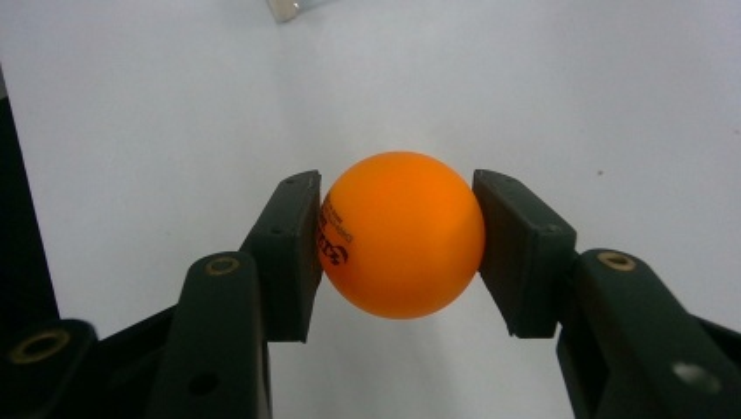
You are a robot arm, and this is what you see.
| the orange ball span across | 4 centimeters |
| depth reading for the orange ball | 9 centimeters |
